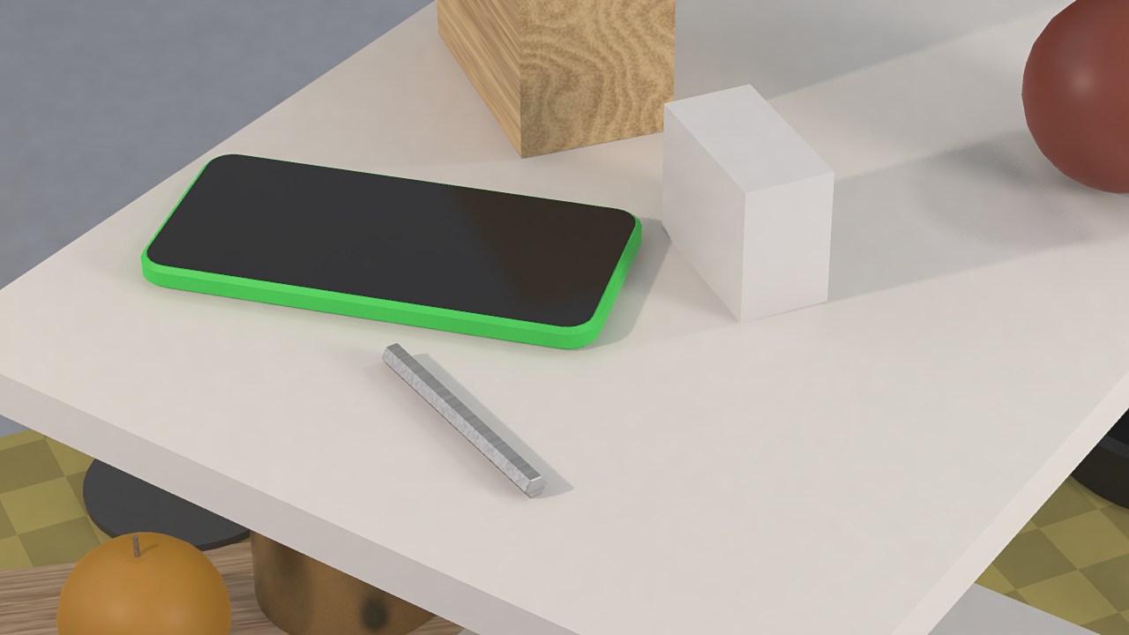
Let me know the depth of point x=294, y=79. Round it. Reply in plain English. Along the camera's viewing axis, point x=294, y=79 is 10 ft out.
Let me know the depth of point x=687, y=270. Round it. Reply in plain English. Along the camera's viewing axis, point x=687, y=270 is 3 ft out.
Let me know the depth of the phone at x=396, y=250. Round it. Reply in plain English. Along the camera's viewing axis, the phone at x=396, y=250 is 3 ft out.
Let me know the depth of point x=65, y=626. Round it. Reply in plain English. Along the camera's viewing axis, point x=65, y=626 is 4 ft out.
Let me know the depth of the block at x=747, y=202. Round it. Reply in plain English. Along the camera's viewing axis, the block at x=747, y=202 is 3 ft out.
